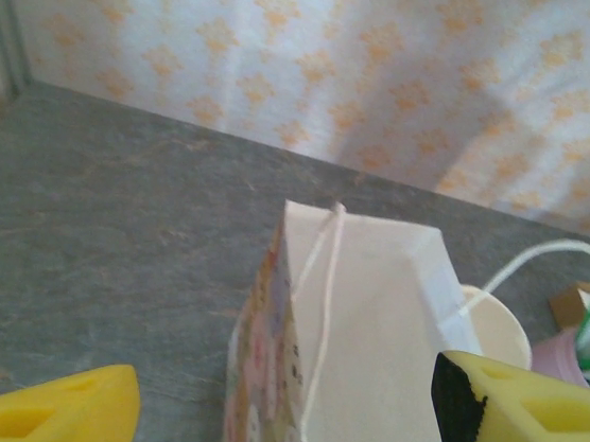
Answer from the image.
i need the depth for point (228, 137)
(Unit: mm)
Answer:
686
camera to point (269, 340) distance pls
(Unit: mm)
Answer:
288
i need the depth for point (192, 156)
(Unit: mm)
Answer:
637
